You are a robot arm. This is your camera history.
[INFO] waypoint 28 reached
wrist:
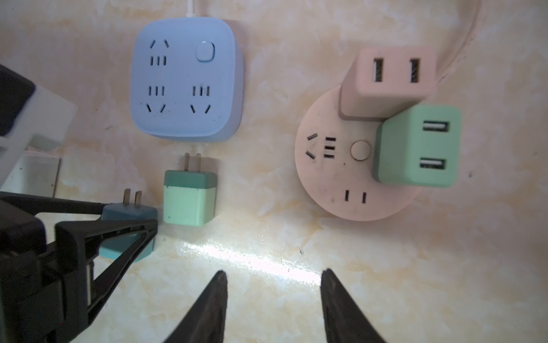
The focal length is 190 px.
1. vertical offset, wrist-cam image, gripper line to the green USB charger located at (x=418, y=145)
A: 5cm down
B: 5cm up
B: 5cm up
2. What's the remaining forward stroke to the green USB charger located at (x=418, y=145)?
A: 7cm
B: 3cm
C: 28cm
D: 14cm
B: 3cm
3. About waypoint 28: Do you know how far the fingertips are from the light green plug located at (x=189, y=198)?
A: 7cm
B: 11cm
B: 11cm
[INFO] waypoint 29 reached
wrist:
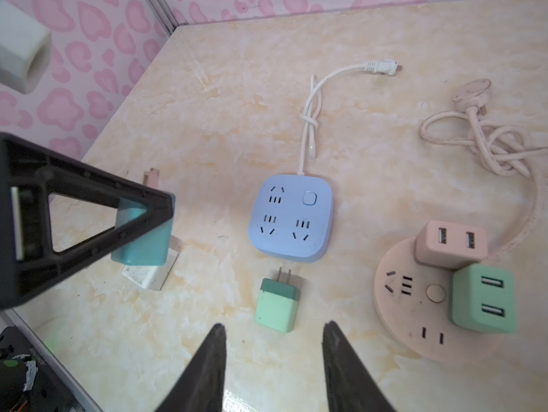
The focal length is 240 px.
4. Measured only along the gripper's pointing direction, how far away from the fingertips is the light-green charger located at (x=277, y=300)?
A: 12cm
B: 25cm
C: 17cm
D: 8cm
A: 12cm
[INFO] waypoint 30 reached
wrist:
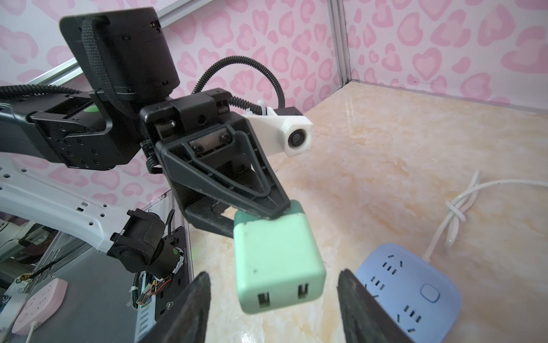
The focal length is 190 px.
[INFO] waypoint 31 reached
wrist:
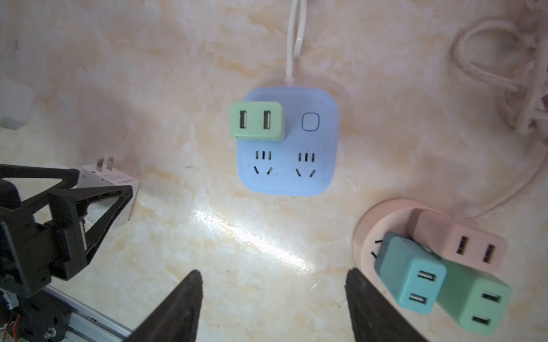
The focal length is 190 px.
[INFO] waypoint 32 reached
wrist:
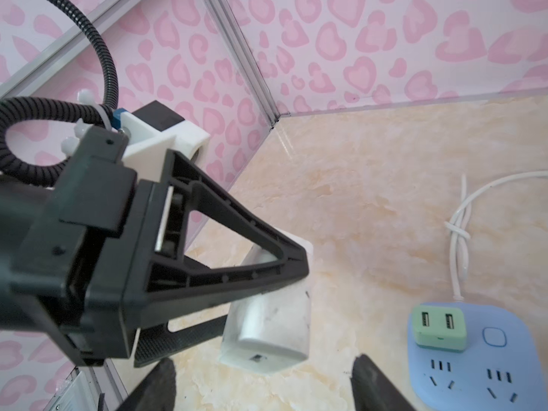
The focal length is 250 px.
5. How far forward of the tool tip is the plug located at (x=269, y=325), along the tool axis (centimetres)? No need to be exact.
3cm
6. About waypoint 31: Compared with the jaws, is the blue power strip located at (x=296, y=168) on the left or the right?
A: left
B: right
B: right
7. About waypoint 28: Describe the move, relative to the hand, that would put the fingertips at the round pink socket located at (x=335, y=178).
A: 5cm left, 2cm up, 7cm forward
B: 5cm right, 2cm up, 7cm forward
B: 5cm right, 2cm up, 7cm forward
